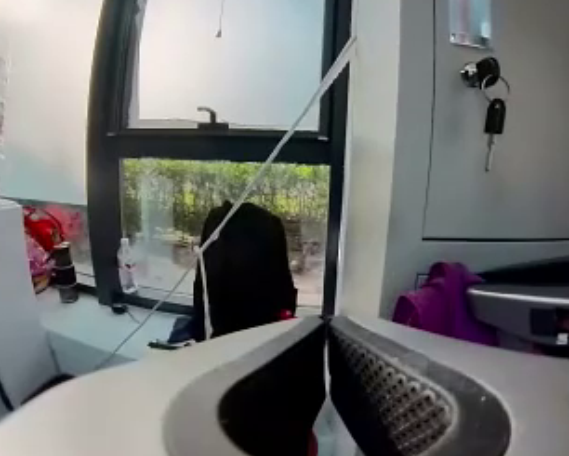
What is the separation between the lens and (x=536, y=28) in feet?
0.495

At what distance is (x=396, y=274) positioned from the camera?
0.226m

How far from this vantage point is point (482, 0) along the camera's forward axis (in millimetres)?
154

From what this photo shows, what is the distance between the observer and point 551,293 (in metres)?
0.134

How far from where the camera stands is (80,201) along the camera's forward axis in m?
1.133

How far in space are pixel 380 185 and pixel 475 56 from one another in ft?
0.468

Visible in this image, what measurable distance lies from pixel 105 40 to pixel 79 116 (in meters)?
0.352

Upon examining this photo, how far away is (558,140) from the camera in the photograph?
0.572 feet

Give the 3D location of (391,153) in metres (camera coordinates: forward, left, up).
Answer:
(0.210, -0.086, 0.059)

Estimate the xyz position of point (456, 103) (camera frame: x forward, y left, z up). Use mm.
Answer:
(184, -137, 97)

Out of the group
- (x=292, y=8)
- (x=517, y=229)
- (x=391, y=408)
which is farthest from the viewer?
(x=292, y=8)

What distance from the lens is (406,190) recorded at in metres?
0.208

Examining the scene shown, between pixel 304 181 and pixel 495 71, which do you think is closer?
pixel 495 71

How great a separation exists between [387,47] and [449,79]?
0.234ft

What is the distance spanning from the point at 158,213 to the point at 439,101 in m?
1.115

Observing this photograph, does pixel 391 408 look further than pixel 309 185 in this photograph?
No

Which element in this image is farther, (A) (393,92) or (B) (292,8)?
(B) (292,8)

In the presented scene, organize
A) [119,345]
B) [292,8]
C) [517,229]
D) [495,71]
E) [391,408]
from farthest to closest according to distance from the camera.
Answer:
[119,345]
[292,8]
[517,229]
[495,71]
[391,408]

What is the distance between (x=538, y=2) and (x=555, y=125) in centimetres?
12.0

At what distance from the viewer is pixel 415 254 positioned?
0.220 meters

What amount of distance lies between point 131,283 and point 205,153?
651 mm

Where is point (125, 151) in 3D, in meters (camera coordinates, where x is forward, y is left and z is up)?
(1.008, 0.626, 0.278)

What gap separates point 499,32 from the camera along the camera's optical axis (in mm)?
160
